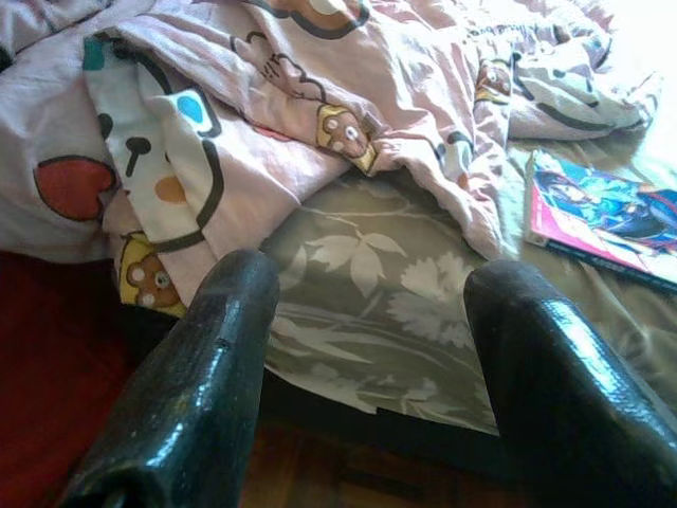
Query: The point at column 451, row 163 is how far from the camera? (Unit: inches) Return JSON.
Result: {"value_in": 15.9}
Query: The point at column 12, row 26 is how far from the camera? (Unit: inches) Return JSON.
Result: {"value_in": 13.9}
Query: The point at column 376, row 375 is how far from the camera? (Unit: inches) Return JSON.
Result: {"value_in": 18.8}
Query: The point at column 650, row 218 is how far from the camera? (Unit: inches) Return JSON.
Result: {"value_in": 17.4}
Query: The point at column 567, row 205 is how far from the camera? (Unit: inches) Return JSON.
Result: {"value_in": 17.0}
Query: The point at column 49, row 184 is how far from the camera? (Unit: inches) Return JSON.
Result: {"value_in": 13.6}
